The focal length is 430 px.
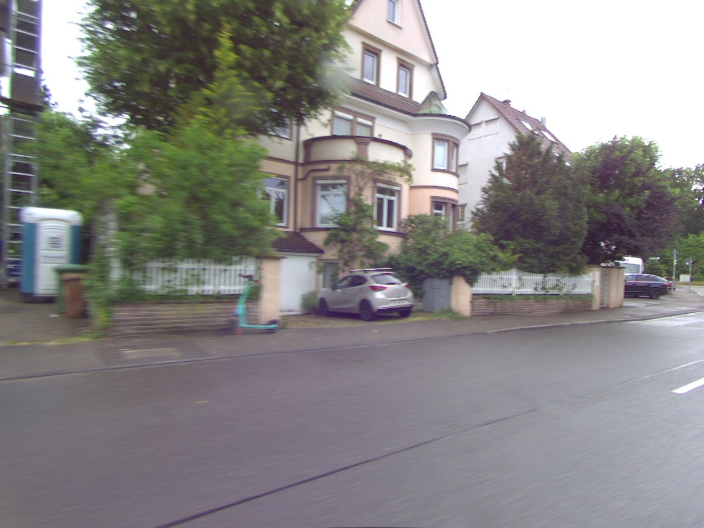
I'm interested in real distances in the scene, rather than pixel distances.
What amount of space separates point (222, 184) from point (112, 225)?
2.10 metres

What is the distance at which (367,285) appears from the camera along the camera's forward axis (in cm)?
1312

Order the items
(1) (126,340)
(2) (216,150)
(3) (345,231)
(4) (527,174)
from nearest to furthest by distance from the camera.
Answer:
(1) (126,340) → (2) (216,150) → (4) (527,174) → (3) (345,231)

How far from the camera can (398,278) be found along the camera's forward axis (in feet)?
44.2

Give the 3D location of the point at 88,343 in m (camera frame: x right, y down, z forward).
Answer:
(-4.34, 1.26, 7.37)

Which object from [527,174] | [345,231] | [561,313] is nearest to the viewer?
[561,313]

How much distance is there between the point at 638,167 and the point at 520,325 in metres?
10.2

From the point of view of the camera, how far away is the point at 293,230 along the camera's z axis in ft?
58.1

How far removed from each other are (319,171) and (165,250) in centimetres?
958

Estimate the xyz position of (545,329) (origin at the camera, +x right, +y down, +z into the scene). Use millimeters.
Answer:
(4872, 1591, 10666)

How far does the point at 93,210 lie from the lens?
9.84 m

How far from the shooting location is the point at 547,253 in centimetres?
1554

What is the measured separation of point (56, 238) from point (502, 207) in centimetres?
1363

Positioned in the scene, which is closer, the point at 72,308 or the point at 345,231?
the point at 72,308

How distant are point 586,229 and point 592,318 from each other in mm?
6463

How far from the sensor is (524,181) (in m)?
15.5

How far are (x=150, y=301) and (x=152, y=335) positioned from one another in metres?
0.68

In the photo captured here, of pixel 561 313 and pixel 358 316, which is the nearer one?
pixel 358 316

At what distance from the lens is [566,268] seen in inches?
643

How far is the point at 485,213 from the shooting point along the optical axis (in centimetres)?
1520

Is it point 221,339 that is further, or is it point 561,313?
point 561,313

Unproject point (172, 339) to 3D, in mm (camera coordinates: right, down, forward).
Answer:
(-3294, 1325, 8142)

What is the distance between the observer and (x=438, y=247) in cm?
1412
